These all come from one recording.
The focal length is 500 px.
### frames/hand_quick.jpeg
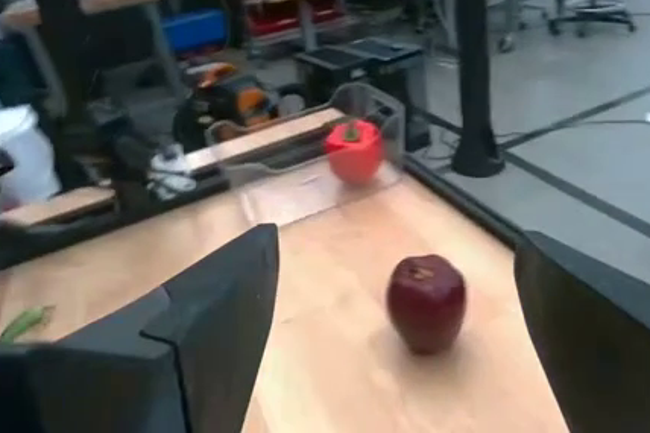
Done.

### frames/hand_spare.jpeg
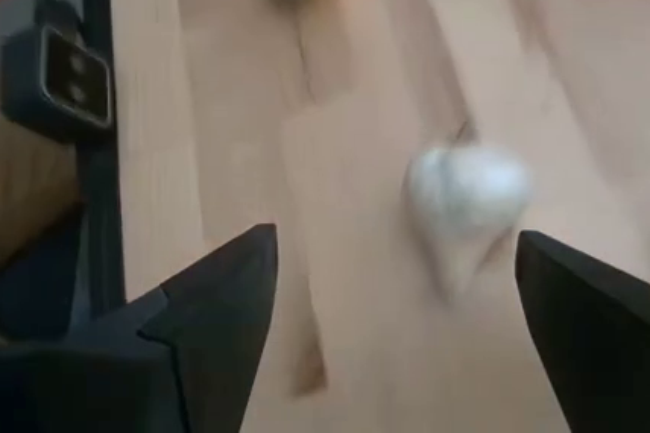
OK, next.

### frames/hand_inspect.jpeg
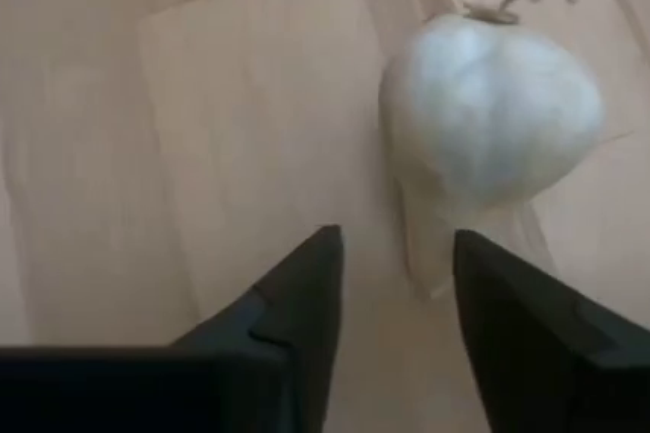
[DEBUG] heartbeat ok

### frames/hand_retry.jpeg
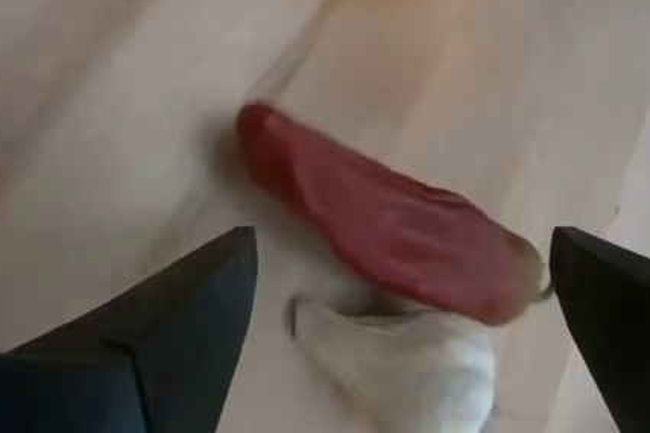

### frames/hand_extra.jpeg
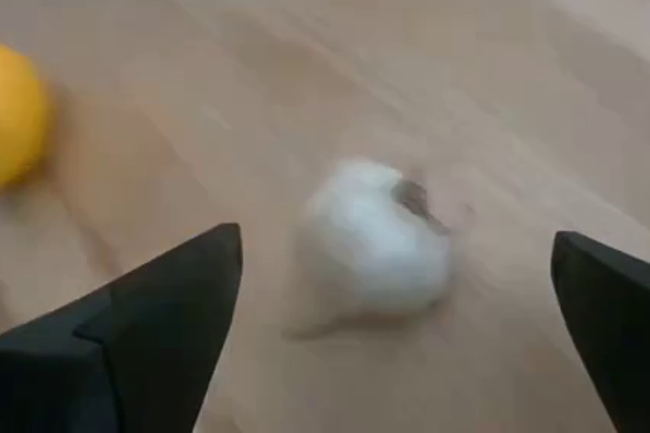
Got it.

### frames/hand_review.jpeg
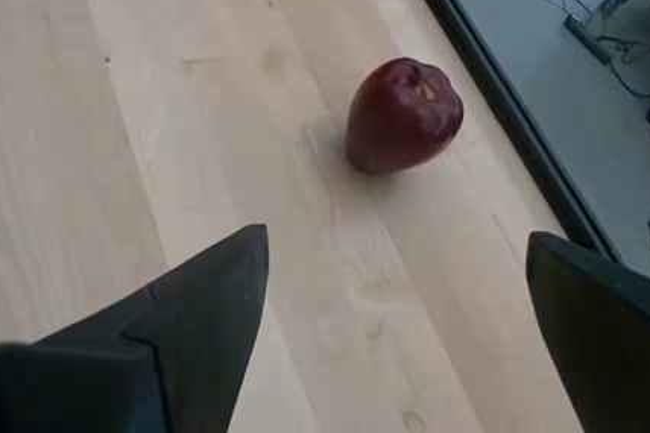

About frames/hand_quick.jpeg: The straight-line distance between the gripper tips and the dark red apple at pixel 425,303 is thirty-one centimetres.
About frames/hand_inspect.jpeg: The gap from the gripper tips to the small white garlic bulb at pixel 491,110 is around three centimetres.
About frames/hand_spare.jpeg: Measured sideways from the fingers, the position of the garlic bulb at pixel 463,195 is three centimetres right.
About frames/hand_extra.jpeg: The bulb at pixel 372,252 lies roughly three centimetres from the fingertips.
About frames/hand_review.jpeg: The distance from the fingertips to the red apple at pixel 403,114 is twenty centimetres.
